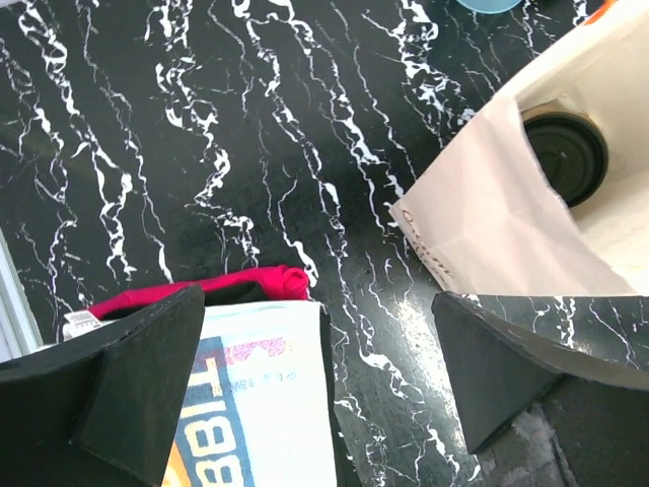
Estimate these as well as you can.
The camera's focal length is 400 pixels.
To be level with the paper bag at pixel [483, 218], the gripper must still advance 0.094 m.
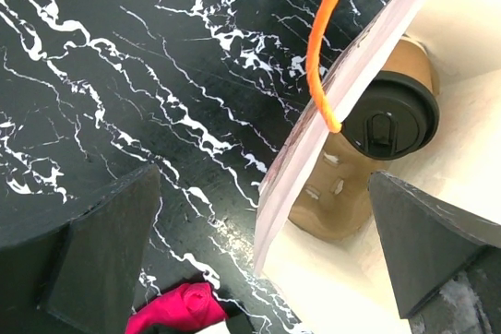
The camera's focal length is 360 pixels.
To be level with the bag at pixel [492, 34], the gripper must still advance 0.153 m.
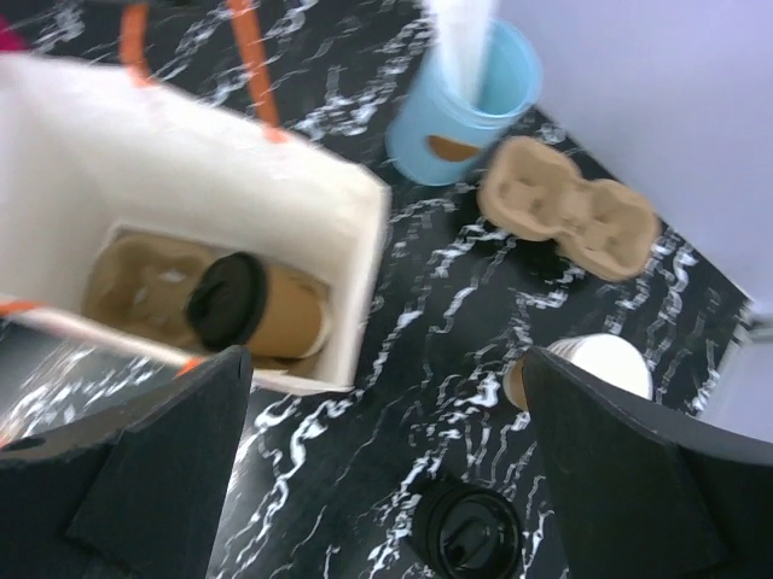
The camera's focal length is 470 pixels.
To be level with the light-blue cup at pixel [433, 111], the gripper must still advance 0.344 m.
